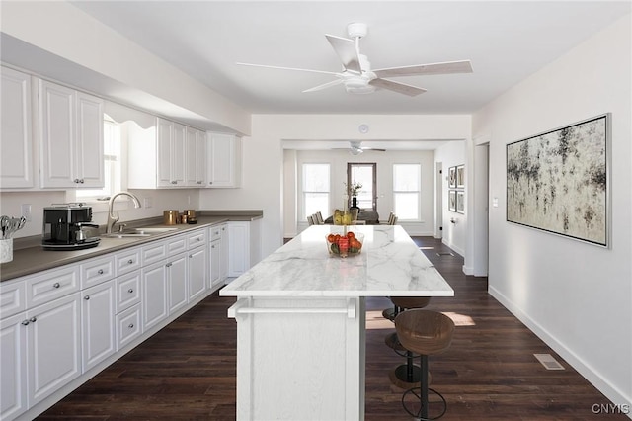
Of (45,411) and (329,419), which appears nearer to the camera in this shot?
(329,419)

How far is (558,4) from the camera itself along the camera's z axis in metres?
2.43

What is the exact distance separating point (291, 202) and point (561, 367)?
7881mm

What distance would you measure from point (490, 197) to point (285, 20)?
369 centimetres

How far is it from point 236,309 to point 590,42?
3.10 m

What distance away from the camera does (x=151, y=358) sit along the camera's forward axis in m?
3.24

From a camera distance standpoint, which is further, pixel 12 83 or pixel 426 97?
pixel 426 97

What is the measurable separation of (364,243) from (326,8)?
1736mm

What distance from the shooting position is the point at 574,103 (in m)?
3.16

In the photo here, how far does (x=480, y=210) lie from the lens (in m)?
6.03

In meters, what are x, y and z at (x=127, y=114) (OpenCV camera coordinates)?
(-1.76, -0.90, 3.76)

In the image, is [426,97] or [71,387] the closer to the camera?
[71,387]

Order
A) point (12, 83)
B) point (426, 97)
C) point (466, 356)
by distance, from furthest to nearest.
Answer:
point (426, 97) > point (466, 356) > point (12, 83)

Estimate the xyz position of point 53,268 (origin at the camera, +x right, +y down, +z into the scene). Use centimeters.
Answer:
(-158, 35, 242)

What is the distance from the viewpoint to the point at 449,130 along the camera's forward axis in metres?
5.97

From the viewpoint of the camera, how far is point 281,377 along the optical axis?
77.8 inches

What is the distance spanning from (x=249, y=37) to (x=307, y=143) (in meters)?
5.99

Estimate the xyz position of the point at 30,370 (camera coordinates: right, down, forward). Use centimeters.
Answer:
(-162, 90, 227)

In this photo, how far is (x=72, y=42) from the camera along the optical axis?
247cm

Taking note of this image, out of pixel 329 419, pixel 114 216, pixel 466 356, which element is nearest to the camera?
pixel 329 419

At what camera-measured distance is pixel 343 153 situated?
10711mm

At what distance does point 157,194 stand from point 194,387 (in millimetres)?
2862

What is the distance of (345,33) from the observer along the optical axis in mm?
2861
